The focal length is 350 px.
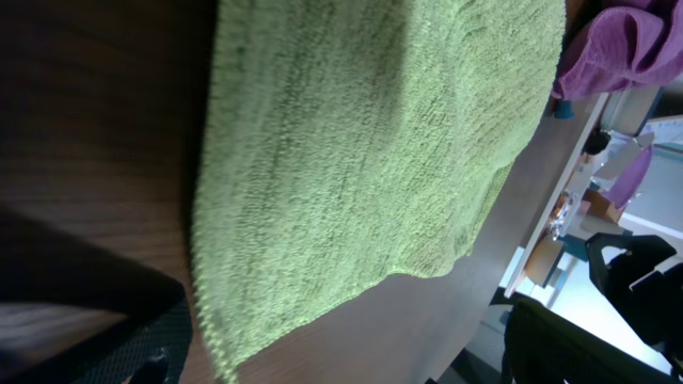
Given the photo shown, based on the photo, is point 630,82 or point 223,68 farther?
point 630,82

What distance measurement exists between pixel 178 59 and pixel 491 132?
0.614ft

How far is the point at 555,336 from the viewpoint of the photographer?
0.072m

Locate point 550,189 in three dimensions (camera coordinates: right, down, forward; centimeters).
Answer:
(54.3, -0.9, 90.8)

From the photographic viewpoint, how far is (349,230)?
14.7 centimetres

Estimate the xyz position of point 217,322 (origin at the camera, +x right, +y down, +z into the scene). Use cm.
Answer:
(-3.8, 3.9, 10.3)

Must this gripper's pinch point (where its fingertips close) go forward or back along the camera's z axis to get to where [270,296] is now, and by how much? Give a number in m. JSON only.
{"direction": "forward", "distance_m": 0.027}

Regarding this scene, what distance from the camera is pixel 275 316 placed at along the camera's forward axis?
0.429 feet

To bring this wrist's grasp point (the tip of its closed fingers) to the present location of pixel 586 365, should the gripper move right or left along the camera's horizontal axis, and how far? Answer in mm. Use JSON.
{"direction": "right", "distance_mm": 46}

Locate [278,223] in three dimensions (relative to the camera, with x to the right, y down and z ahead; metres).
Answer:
(-0.021, 0.010, 0.110)

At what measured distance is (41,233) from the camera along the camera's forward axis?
6.5 centimetres

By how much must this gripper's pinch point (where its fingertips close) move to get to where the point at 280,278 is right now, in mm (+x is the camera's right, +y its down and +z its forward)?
(-22, -3, 29)

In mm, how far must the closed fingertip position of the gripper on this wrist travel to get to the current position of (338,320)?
102

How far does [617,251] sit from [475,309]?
46.0 centimetres

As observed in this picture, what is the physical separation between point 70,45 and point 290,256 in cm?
8.5

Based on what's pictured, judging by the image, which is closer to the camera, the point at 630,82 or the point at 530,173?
the point at 630,82

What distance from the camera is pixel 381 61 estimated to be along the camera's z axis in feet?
0.389

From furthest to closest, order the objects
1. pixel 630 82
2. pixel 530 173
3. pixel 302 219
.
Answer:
pixel 530 173, pixel 630 82, pixel 302 219

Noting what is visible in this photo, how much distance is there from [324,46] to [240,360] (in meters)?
0.107

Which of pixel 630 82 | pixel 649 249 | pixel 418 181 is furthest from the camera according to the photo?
pixel 630 82

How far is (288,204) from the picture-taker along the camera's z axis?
111 millimetres

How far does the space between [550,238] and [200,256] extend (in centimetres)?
129.1

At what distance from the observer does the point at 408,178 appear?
0.538 feet

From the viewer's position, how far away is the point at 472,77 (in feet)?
0.564

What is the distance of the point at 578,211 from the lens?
5.102 feet

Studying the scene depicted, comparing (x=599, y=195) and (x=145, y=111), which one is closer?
(x=145, y=111)
